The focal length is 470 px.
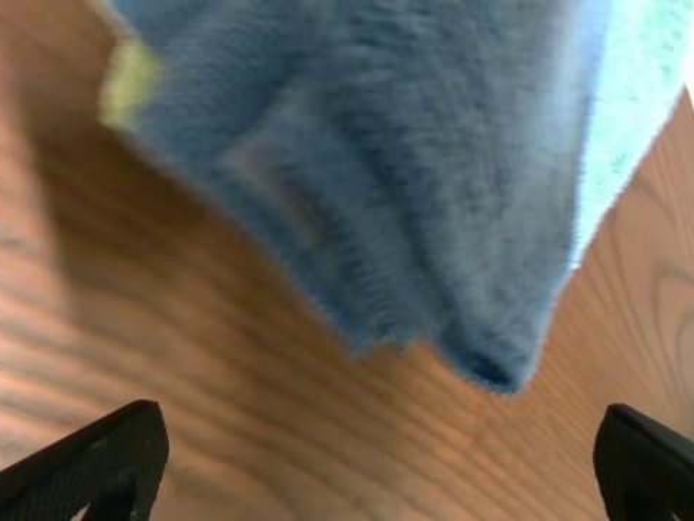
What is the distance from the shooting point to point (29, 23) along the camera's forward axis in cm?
12.3

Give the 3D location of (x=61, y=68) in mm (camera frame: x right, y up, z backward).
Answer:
(-75, 51, -128)

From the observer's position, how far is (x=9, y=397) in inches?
5.50

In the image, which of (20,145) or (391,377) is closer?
(20,145)

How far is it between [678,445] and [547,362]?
9.46 inches

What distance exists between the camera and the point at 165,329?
159 mm

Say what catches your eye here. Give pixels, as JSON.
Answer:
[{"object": "blue cloth", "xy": [388, 159]}]

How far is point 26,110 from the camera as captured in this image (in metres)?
0.127

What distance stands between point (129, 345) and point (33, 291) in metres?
0.031

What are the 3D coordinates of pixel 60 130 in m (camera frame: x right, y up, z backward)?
(-0.077, 0.035, -0.131)

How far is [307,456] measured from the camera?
20.5 cm

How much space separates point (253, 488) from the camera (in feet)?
0.635

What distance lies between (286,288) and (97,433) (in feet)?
0.346

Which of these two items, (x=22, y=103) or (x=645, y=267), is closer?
(x=22, y=103)

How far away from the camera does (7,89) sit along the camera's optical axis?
12.3 centimetres

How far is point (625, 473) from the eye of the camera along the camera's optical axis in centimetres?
8.1

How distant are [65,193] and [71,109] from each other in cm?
2.3
